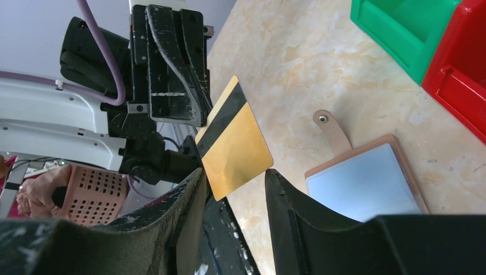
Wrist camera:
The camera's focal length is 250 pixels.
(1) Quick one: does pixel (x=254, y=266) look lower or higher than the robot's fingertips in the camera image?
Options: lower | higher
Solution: lower
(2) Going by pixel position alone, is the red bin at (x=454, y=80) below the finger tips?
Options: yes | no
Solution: no
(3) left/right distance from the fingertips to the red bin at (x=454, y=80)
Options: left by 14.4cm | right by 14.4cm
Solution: right by 14.4cm
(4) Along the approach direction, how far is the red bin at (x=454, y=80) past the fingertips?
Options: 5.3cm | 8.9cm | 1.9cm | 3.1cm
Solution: 5.3cm
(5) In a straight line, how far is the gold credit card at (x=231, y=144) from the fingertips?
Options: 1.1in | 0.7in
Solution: 0.7in
